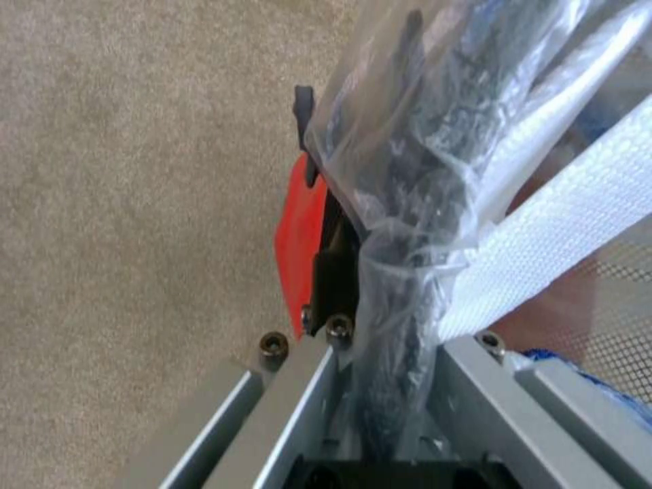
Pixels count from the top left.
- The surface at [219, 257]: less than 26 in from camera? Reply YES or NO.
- YES
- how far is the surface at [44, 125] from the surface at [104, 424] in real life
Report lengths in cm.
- 25.5 cm
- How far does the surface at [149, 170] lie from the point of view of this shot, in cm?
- 38.7 cm
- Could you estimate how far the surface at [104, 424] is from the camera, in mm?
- 348 mm
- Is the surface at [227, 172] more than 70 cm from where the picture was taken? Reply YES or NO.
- NO
